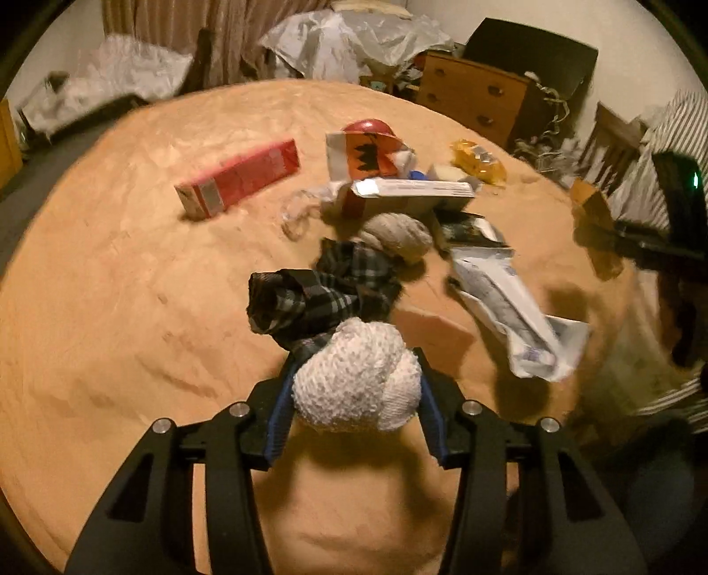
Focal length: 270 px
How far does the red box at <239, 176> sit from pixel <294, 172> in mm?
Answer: 72
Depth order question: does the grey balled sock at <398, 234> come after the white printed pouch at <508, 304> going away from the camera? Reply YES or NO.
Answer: YES
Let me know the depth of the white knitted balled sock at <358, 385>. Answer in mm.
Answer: 85
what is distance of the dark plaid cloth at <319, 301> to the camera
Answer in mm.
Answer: 107
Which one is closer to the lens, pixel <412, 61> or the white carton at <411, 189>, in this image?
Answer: white carton at <411, 189>
